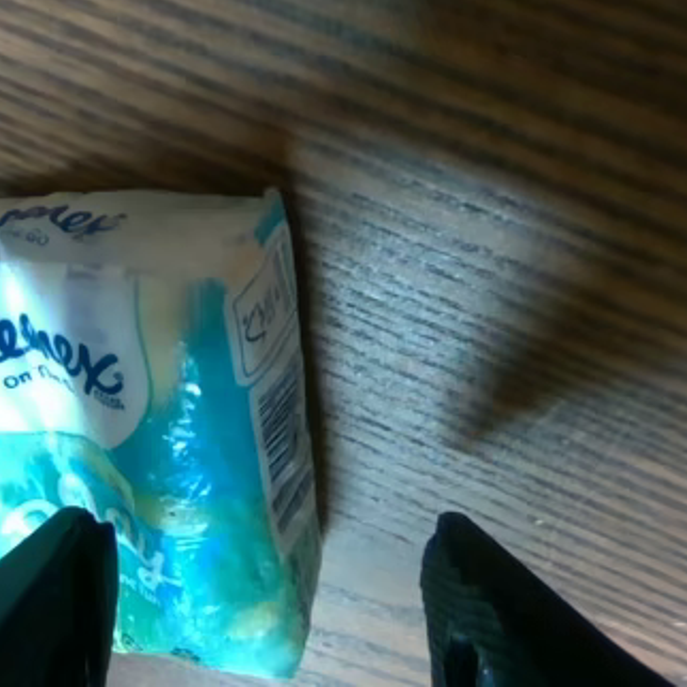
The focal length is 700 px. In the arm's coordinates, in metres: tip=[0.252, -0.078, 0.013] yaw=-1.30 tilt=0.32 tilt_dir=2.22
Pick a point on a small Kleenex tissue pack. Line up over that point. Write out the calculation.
Small Kleenex tissue pack: at (80, 314)
Spot straight below the gripper: (248, 549)
Offset right in the image ≈ -0.018 m
Offset up in the image ≈ 0.038 m
Image right, in the arm's axes = (cos(yaw), sin(yaw)) = (cos(-1.30), sin(-1.30)) = (0.267, -0.964)
Image up, in the arm's axes = (-sin(yaw), cos(yaw)) = (0.964, 0.267)
Move = offset right × image right + offset up × image up = -0.018 × (0.267, -0.964) + 0.038 × (0.964, 0.267) = (0.032, 0.027) m
New position = tip + move = (0.252, -0.078) + (0.032, 0.027) = (0.284, -0.051) m
Distance to move = √(0.032² + 0.027²) = 0.042 m
Lined up to begin with (within 0.02 m)? 0.042 ≥ 0.02, so no
